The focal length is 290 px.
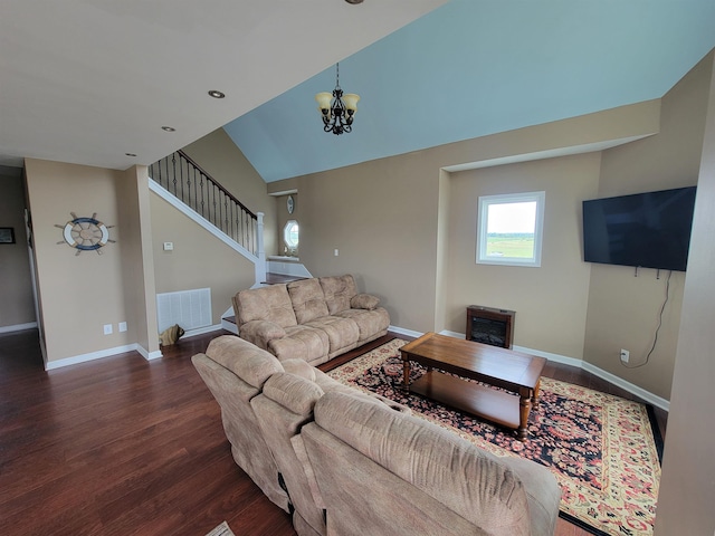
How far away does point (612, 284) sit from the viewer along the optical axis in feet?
10.1

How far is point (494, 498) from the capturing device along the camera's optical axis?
0.68 meters

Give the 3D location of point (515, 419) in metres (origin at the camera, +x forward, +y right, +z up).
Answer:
(2.34, 1.28, -1.23)

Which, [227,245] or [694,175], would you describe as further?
[227,245]

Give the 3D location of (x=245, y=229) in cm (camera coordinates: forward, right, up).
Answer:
(673, -262, 90)

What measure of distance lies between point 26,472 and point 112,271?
2.49 meters

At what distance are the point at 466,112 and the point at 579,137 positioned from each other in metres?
1.19

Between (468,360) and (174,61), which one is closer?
(174,61)

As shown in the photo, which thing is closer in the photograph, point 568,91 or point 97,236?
point 568,91

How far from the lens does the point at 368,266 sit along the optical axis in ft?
16.1

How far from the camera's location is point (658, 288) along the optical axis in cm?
265

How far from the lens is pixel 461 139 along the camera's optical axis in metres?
3.73

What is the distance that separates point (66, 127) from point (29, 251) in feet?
11.4

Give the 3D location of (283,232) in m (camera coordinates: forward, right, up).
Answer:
(7.32, -1.88, 0.89)

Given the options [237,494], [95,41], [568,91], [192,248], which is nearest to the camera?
[95,41]

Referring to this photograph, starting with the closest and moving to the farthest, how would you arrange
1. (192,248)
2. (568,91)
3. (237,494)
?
1. (237,494)
2. (568,91)
3. (192,248)

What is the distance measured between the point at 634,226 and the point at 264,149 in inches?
229

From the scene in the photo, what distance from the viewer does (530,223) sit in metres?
3.68

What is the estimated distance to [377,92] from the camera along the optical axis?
140 inches

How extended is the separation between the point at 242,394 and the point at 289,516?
823 mm

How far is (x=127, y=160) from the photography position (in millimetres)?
3203

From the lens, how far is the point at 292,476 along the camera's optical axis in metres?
1.33

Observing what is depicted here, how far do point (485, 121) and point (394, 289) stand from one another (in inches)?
101
